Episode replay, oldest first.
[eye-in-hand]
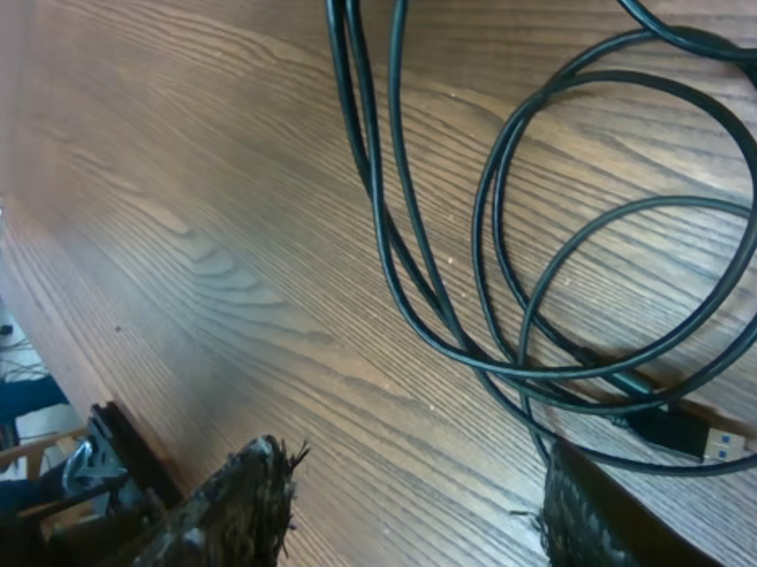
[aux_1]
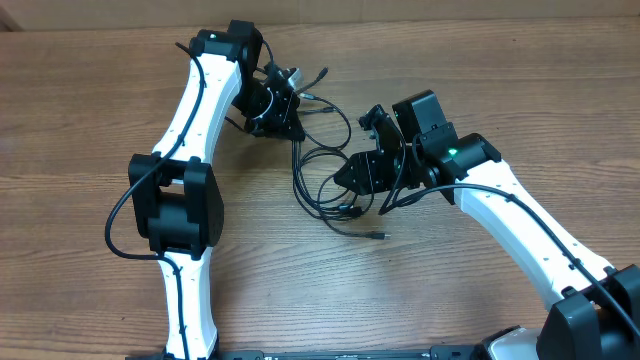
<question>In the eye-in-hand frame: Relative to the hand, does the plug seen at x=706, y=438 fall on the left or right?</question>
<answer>Right.</answer>
